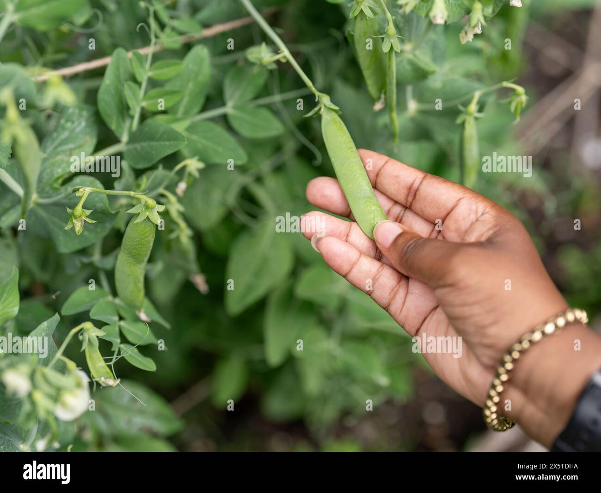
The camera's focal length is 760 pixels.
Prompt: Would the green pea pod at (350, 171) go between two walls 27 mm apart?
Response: Yes.

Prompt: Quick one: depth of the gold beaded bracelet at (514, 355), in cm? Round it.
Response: I'd say 36 cm.

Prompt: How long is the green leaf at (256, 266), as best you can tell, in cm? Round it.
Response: around 6 cm

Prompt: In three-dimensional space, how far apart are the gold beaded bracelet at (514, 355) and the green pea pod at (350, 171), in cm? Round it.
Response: Close to 12 cm.

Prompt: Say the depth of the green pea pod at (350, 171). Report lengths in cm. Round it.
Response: 40 cm or so.

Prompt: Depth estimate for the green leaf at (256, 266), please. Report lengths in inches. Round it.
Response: 19 in.

